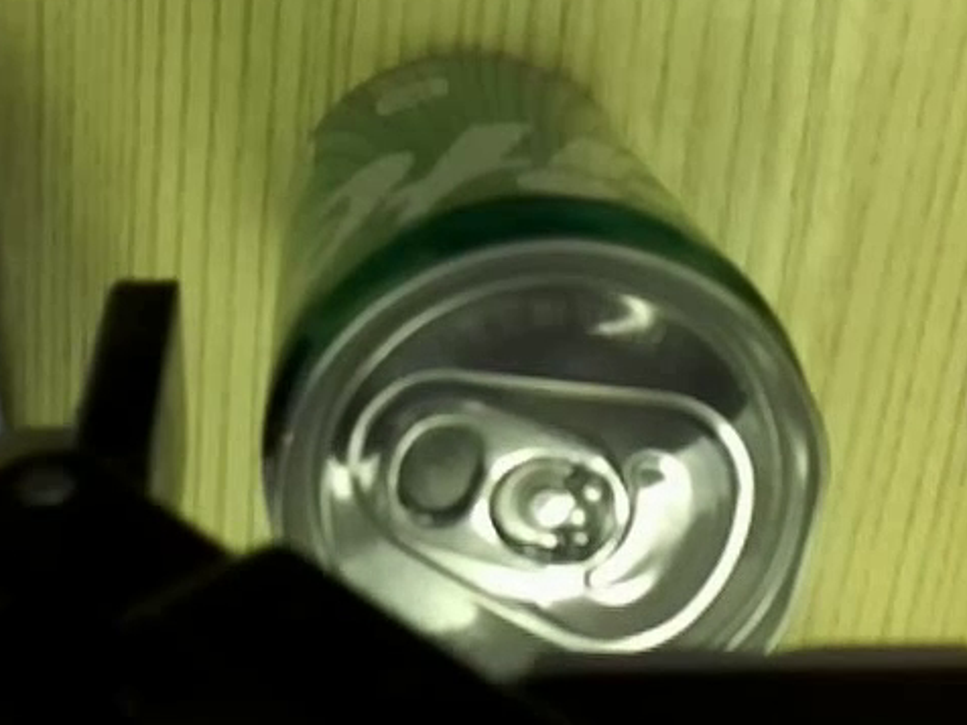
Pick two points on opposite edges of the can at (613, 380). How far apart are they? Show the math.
Real size ≈ 5.3 cm
Edge pixels: (287, 335), (815, 408)
Size in pixels = √((815 - 287)² + (408 - 335)²) = 533 px
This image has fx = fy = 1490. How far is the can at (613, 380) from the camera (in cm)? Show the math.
Depth = focal length · real size / size in pixels = 1490 · 5.3 / 533 = 14.8 cm
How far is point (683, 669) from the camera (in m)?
0.099
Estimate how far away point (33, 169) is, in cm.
24.0
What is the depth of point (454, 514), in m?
0.147
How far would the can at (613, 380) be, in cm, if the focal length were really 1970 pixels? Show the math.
Depth = focal length · real size / size in pixels = 1970 · 5.3 / 533 = 19.6 cm
